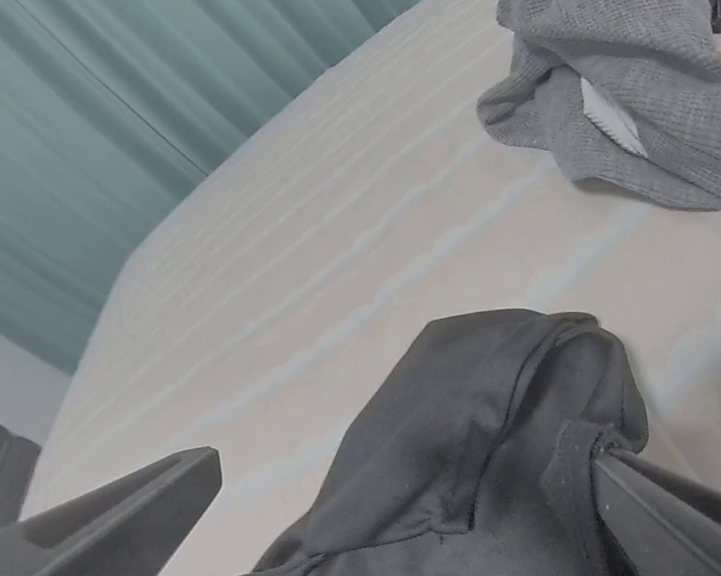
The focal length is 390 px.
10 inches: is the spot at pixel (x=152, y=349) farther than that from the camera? yes
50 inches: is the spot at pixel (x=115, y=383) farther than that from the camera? no
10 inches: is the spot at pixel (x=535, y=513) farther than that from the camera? no
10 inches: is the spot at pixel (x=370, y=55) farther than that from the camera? yes
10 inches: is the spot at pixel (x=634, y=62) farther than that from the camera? no
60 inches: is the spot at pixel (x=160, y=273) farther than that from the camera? no
